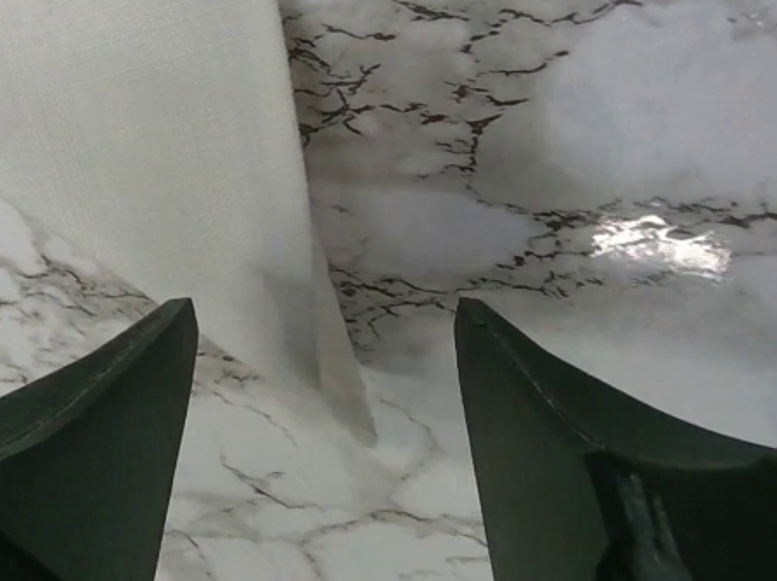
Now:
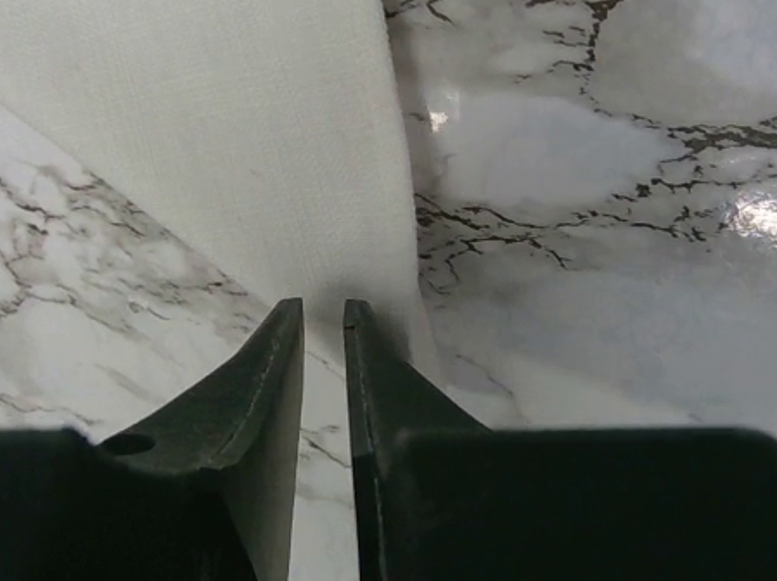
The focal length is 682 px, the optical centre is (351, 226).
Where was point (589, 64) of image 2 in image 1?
[471, 167]
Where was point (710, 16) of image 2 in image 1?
[556, 132]
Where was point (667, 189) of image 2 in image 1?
[536, 259]
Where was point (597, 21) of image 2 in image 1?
[476, 135]
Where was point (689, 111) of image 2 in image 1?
[548, 200]
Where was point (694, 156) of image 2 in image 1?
[554, 233]
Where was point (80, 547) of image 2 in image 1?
on the gripper
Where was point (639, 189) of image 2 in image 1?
[516, 259]
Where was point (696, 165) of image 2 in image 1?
[556, 240]
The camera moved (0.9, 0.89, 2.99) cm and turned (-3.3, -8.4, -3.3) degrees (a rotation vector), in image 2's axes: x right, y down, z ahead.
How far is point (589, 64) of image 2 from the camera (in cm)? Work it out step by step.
Match in image 1: (471, 167)
Lens distortion: small
Without the rotation = (471, 167) rotated by (3.3, 8.4, 3.3) degrees = (583, 134)
Disparity in y = 134 - 64 = 70 px
Pixels from centre = 134 - 226 = -92 px
Depth = (focal length * move down - pixels from centre * move ahead) / disparity = (682 * 0.89 - (-92) * 2.99) / 70 = (606.98 - (-275.08)) / 70 = 882.06 / 70 = 12.6 cm
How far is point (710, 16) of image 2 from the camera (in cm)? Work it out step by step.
Match in image 1: (556, 132)
Lens distortion: small
Without the rotation = (556, 132) rotated by (3.3, 8.4, 3.3) degrees = (680, 101)
Disparity in y = 101 - 16 = 85 px
Pixels from centre = 101 - 226 = -125 px
Depth = (focal length * move down - pixels from centre * move ahead) / disparity = (682 * 0.89 - (-125) * 2.99) / 85 = (606.98 - (-373.75)) / 85 = 980.73 / 85 = 11.5 cm
